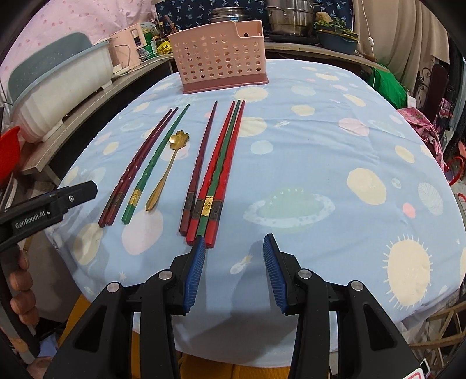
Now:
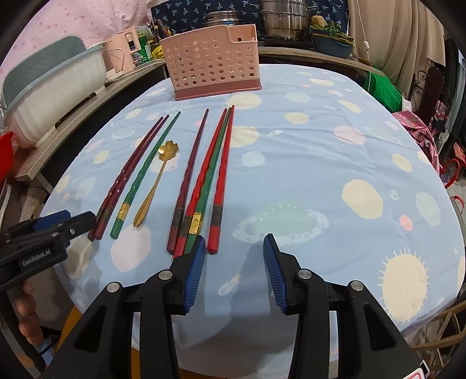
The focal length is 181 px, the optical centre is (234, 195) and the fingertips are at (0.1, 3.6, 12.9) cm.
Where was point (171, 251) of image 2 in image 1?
[184, 233]
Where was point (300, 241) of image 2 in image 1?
[307, 223]
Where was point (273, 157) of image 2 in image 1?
[281, 146]
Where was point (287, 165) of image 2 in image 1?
[295, 154]
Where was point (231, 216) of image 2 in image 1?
[242, 199]
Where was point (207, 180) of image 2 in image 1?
[218, 166]
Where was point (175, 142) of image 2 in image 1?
[185, 131]
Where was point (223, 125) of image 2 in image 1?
[232, 116]
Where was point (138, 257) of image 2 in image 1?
[149, 240]
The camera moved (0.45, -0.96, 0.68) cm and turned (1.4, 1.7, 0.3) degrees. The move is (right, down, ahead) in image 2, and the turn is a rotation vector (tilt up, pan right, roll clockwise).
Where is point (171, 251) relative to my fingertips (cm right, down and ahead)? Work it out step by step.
Match in image 1: (184, 233)
Lens distortion: too large to triangulate
Depth ≈ 12.9 cm
Right of the camera ≈ -4.8 cm
Down from the camera ≈ 4.3 cm
Offset = (right, down, depth) - fingertips = (-4.8, 4.3, 12.9) - (0.1, 3.6, 12.9) = (-4.9, 0.7, 0.0) cm
Between the fingers? maybe
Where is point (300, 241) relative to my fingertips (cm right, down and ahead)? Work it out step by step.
Match in image 1: (307, 223)
Lens distortion: too large to triangulate
Depth ≈ 12.5 cm
Right of the camera ≈ 4.9 cm
Down from the camera ≈ 3.4 cm
Offset = (right, down, depth) - fingertips = (4.9, 3.4, 12.5) - (0.1, 3.6, 12.9) = (4.8, -0.2, -0.4) cm
Between the fingers? maybe
